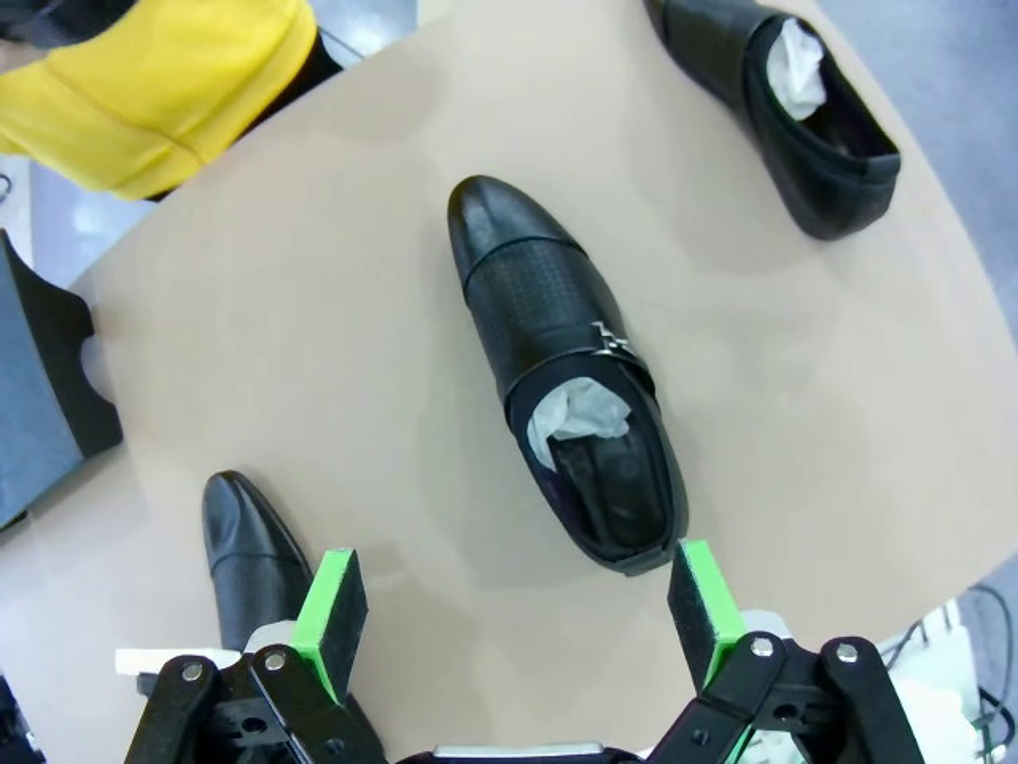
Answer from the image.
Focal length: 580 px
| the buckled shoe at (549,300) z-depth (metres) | 0.326 |
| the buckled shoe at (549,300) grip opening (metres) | 0.078 |
